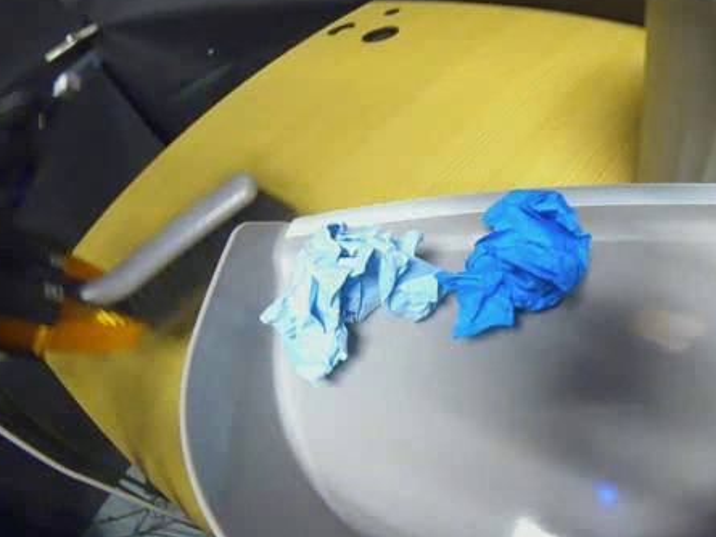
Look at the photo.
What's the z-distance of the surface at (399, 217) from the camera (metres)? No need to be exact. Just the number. 0.17
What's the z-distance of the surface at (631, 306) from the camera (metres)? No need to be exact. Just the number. 0.14
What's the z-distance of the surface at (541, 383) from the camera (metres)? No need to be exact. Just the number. 0.13
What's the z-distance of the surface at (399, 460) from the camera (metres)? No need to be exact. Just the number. 0.13
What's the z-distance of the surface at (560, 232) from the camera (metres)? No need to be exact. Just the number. 0.15
